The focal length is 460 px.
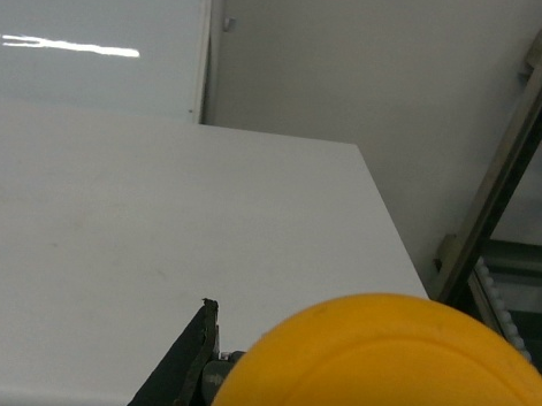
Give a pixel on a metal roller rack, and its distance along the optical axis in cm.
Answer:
(533, 131), 91.0 cm

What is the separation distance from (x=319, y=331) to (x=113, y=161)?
543 millimetres

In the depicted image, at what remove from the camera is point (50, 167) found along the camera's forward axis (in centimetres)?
53.5

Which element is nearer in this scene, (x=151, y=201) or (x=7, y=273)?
(x=7, y=273)

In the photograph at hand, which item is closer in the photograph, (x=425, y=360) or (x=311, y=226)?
(x=425, y=360)

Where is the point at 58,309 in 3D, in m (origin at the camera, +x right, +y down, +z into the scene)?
(-0.168, 0.085, 0.358)

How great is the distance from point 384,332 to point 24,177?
528 millimetres

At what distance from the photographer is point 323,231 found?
1.702ft

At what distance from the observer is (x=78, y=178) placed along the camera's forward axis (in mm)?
522

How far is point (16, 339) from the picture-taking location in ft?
1.07

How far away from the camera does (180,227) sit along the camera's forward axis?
1.570 ft

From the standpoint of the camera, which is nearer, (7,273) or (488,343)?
(488,343)

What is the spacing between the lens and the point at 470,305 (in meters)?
1.10

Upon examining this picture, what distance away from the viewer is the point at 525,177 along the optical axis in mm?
1153

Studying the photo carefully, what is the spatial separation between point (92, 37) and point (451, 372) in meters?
0.75

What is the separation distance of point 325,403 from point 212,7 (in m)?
0.71

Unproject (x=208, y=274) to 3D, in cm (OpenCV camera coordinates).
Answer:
(-5.7, 6.6, 42.5)

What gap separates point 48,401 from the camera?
11.70 inches
